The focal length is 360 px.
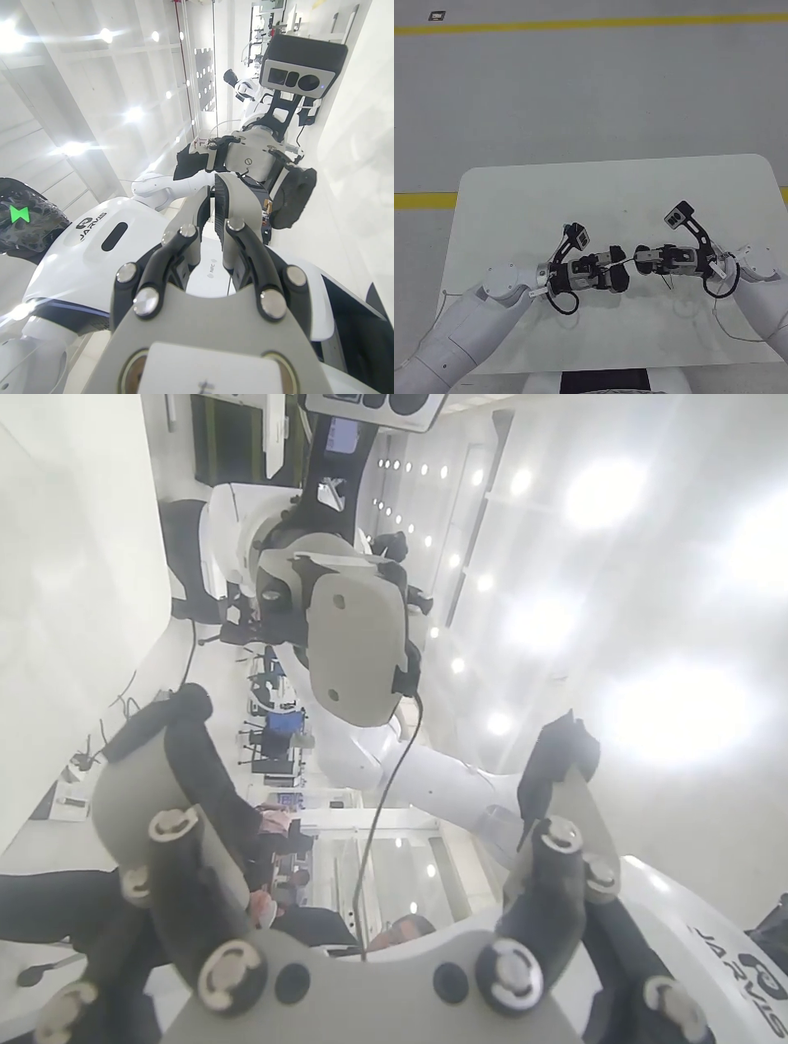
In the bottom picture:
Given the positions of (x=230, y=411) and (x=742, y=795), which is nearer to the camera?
(x=230, y=411)

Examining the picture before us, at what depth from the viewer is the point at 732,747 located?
3.569m

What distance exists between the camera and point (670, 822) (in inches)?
156.32

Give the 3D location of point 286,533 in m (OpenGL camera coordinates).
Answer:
(-0.065, 0.112, -0.220)

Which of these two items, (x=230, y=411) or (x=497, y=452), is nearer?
(x=230, y=411)

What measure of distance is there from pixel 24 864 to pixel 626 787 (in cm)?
498.0

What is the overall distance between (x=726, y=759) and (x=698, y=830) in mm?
765

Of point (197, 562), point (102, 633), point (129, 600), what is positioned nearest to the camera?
point (102, 633)

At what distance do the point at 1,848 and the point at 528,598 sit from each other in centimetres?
575.2

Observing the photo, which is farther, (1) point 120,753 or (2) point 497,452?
(2) point 497,452

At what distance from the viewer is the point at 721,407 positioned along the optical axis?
3.692m

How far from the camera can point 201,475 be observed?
2.783 m

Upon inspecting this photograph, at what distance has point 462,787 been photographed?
20.59 inches

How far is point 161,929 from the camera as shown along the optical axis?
0.222ft

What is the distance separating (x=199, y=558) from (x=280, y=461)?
0.774 m

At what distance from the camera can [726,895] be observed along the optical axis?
3.614 metres

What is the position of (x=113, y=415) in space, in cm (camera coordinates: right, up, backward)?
(-28.1, 30.4, -35.9)

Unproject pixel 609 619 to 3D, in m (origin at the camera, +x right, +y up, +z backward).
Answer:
(2.503, 1.161, -4.401)

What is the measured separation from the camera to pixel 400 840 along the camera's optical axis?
19.628ft

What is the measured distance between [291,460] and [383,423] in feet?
9.932

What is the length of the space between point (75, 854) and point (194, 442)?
282.4 cm

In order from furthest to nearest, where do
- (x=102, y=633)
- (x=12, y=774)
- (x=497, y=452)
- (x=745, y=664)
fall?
1. (x=497, y=452)
2. (x=745, y=664)
3. (x=102, y=633)
4. (x=12, y=774)

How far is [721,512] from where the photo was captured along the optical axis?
3.618 m
